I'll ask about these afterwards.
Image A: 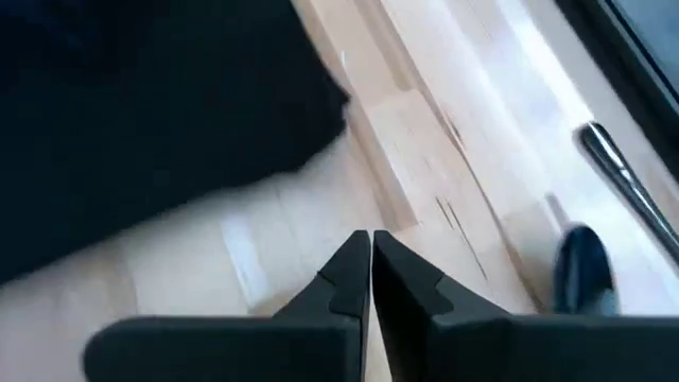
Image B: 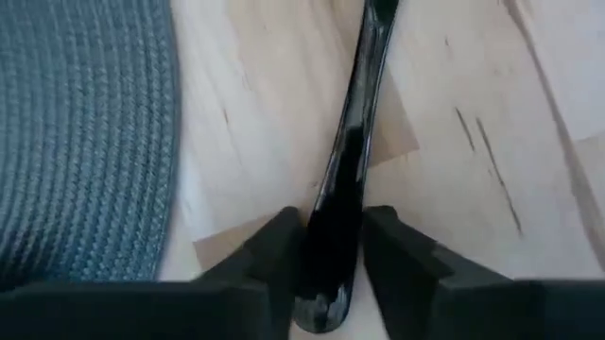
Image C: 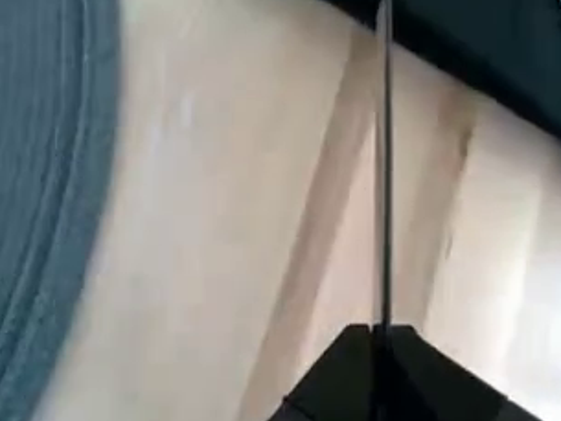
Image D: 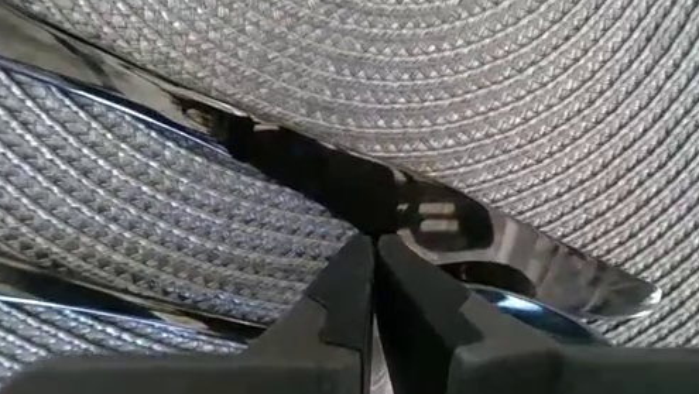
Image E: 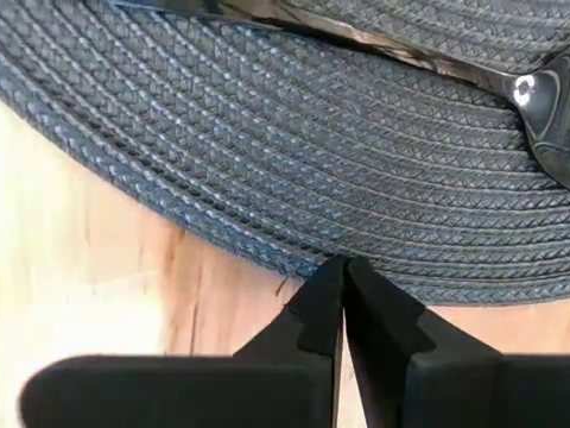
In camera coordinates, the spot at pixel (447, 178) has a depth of 10 centimeters.
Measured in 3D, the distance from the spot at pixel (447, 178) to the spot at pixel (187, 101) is 7 centimeters.
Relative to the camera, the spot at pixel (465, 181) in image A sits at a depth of 18 centimeters.
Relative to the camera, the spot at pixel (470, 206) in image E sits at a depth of 11 centimeters.
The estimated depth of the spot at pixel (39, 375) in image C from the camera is 13 centimeters.
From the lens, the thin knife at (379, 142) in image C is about 18 centimeters away.
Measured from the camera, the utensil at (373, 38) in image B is 9 centimeters away.
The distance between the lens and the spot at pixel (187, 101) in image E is 9 centimeters.
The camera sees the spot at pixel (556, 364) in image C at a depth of 21 centimeters.
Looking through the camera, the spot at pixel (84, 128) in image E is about 9 centimeters away.
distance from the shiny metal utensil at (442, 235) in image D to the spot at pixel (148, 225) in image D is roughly 7 centimeters
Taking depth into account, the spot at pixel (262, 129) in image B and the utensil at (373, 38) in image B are 4 centimeters apart.
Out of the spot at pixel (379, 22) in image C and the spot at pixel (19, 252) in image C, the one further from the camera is the spot at pixel (379, 22) in image C.
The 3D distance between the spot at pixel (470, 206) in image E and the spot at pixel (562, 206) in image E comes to 3 centimeters.
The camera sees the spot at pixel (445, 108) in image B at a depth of 9 centimeters.
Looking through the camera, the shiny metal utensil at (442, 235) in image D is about 12 centimeters away.
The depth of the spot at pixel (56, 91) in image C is 13 centimeters.
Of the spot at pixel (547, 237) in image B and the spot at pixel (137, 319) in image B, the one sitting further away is the spot at pixel (547, 237) in image B.
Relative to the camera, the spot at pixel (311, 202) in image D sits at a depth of 11 centimeters.
